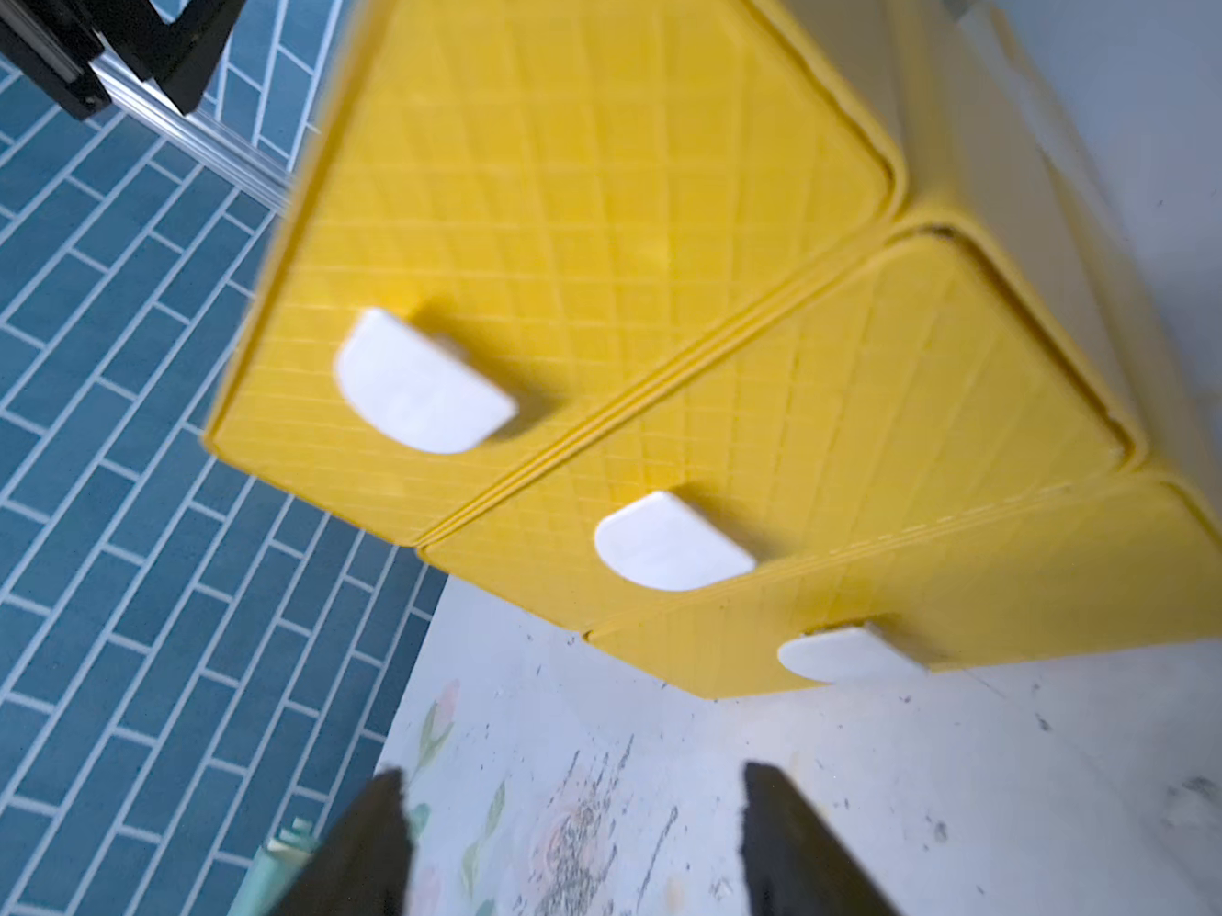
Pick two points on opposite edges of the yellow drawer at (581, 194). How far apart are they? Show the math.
Physical size ≈ 7.7 cm
Edge pixels: (335, 101), (800, 278)
Size in the image = √((800 − 335)² + (278 − 101)²) = 498 px
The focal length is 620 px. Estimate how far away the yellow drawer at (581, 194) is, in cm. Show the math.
Depth = focal length × physical size ÷ size in the image = 620 × 7.7 ÷ 498 = 9.6 cm
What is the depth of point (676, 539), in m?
0.154
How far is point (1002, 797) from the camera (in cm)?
17.6
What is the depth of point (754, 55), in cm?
7.9
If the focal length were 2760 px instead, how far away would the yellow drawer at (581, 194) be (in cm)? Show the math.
Depth = focal length × physical size ÷ size in the image = 2760 × 7.7 ÷ 498 = 42.7 cm
